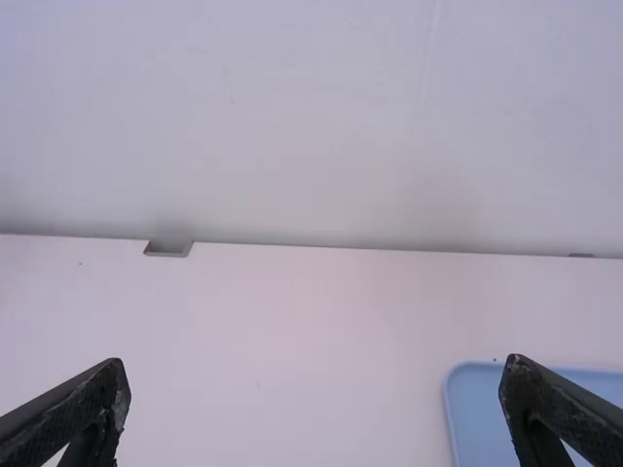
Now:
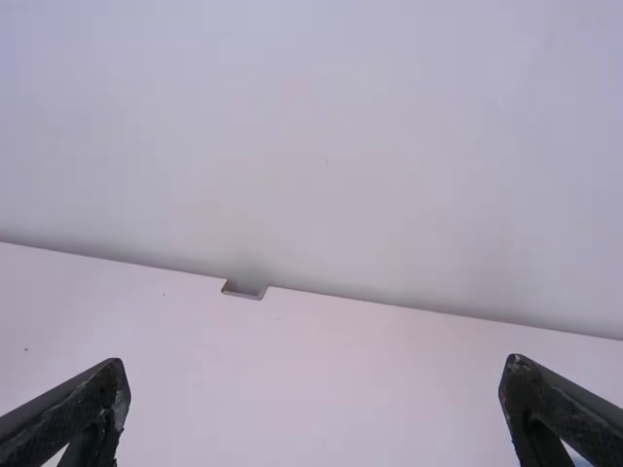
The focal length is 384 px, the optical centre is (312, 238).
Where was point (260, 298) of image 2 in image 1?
[185, 255]
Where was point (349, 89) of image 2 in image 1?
[242, 15]
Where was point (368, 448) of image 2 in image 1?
[300, 383]
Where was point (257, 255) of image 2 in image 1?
[178, 210]
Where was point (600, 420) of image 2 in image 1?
on the gripper
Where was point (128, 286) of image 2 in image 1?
[39, 259]
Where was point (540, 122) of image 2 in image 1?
[441, 39]
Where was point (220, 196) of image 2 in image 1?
[125, 150]
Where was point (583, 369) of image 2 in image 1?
[499, 283]
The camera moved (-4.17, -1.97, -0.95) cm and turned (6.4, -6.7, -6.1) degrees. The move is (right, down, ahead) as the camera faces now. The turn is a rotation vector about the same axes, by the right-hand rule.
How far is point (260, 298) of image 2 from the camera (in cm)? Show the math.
In image 1: (185, 255)
Lens distortion: small
With the camera's turn undone = (185, 255) rotated by (-6.4, 6.7, 6.1) degrees = (229, 286)
Parallax in x = 229 - 260 = -31 px
Pixels from centre = 229 - 312 = -83 px
Depth = (focal length × move right - pixels from centre × move ahead) / parallax = (384 × (-4.17) - (-83) × (-0.95)) / (-31) = (-1601.28 - 78.85) / (-31) = -1680.13 / (-31) = 54.2 cm
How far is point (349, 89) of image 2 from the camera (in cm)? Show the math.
In image 1: (242, 15)
Lens distortion: small
With the camera's turn undone = (242, 15) rotated by (-6.4, 6.7, 6.1) degrees = (310, 68)
Parallax in x = 310 - 349 = -39 px
Pixels from centre = 310 - 312 = -2 px
Depth = (focal length × move right - pixels from centre × move ahead) / parallax = (384 × (-4.17) - (-2) × (-0.95)) / (-39) = (-1601.28 - 1.9) / (-39) = -1603.18 / (-39) = 41.1 cm
